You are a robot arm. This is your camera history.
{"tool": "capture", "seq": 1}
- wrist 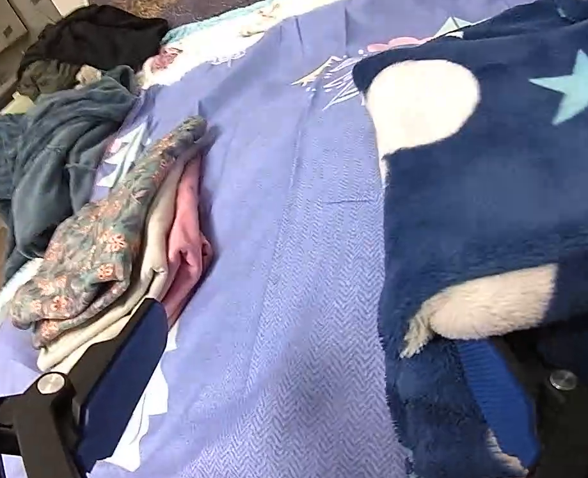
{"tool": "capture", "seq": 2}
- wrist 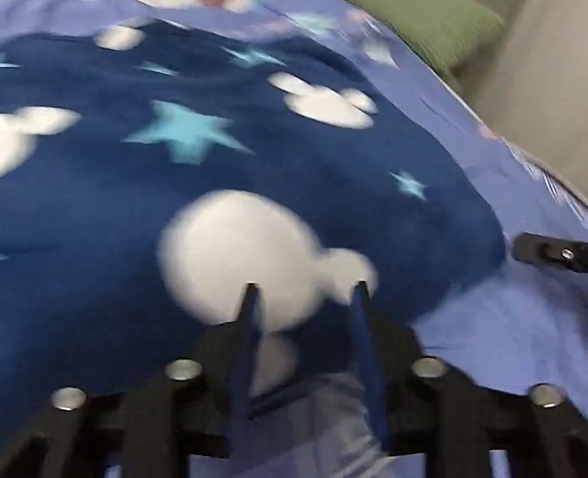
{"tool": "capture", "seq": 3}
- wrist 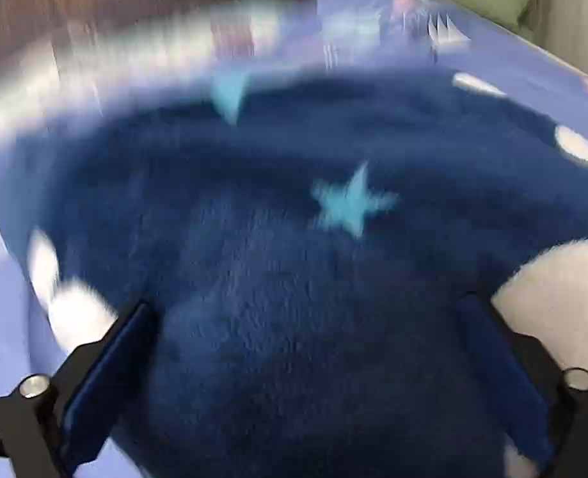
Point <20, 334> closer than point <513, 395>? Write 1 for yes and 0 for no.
0
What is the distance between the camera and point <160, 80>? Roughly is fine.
60 cm.
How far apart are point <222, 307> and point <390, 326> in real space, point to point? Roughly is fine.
4 cm.
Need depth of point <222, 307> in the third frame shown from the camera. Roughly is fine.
10 cm.
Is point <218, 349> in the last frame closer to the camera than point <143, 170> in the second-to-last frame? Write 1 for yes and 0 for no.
1
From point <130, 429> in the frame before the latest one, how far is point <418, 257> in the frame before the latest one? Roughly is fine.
18 cm.
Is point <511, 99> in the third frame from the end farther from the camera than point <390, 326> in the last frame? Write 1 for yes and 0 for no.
1
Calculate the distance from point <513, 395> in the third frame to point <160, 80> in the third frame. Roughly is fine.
67 cm.
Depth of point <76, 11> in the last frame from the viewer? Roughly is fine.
73 cm.
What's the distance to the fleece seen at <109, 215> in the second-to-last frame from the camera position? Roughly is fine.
15 cm.
